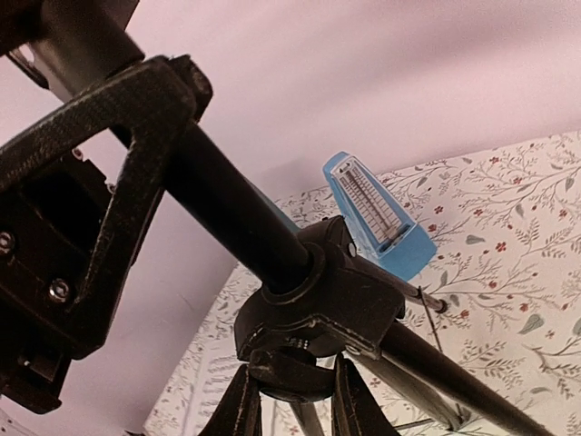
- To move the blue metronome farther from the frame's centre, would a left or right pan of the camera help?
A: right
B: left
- B
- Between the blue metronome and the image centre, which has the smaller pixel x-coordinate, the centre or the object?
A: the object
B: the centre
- B
